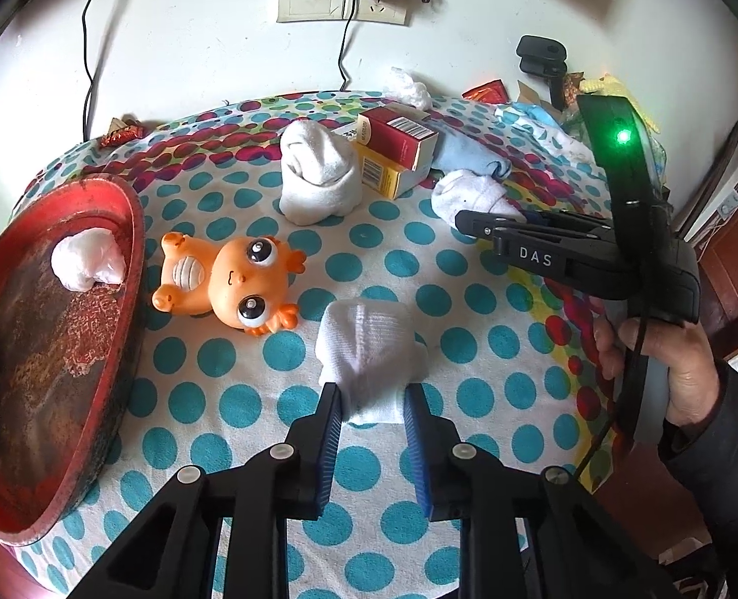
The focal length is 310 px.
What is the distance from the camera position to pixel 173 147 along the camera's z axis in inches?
10.60

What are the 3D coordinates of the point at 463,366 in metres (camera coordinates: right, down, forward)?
(0.057, 0.040, 0.178)

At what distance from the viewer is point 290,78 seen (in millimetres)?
334

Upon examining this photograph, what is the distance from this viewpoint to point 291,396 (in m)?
0.157

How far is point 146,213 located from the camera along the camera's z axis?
21.5cm

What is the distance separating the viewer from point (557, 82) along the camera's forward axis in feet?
1.163

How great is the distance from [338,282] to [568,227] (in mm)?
172

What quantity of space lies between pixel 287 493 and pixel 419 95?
0.427m

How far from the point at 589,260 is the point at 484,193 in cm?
10.8

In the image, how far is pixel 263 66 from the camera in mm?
304

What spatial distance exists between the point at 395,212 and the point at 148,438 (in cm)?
23.5

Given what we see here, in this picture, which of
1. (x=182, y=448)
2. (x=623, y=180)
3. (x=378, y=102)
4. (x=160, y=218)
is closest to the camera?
(x=623, y=180)

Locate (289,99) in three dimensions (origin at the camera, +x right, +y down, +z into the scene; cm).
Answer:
(-10.6, -26.5, 34.1)

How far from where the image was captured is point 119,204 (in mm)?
192

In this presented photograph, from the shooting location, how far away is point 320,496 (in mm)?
65

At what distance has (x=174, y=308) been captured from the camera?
0.475ft

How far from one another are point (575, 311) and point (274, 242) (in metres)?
0.228

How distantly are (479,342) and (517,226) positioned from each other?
0.252 ft

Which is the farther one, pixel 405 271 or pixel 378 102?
pixel 378 102

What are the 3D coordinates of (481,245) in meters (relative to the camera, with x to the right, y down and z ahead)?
(0.089, -0.044, 0.234)

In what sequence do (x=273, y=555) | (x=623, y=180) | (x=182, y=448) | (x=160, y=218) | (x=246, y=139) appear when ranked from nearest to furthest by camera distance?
(x=273, y=555) < (x=623, y=180) < (x=182, y=448) < (x=160, y=218) < (x=246, y=139)

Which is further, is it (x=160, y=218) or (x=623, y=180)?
(x=160, y=218)

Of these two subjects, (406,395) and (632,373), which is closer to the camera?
(406,395)
